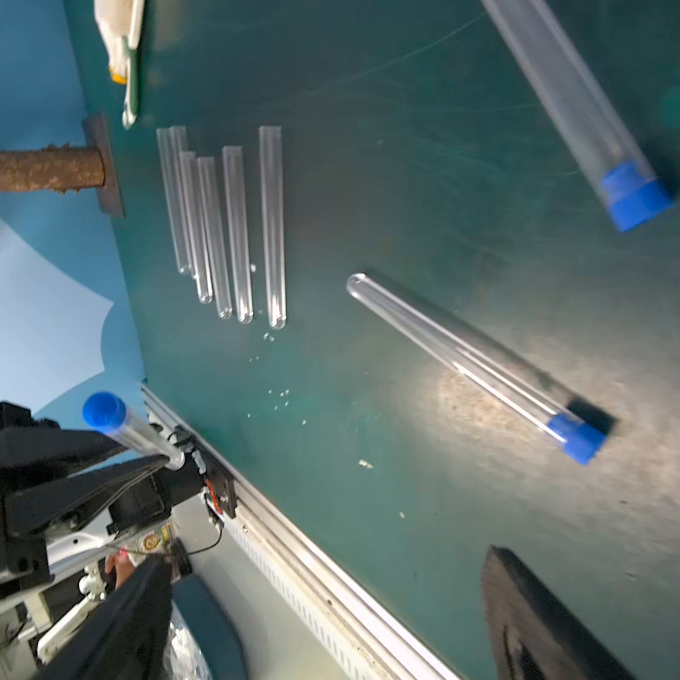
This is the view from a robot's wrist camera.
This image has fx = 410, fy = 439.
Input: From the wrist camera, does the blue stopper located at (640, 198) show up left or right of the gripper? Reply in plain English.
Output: The answer is right.
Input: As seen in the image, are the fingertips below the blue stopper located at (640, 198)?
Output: Yes.
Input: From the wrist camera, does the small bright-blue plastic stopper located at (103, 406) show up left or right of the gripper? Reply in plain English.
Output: The answer is left.
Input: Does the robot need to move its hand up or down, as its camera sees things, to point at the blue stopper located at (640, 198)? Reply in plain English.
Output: That's a move up.
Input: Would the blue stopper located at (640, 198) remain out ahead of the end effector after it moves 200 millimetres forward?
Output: no
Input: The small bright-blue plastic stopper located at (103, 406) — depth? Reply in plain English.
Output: 242 millimetres, roughly.
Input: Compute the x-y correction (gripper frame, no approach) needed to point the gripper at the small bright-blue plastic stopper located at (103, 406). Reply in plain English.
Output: It's 128 millimetres left and 50 millimetres down.
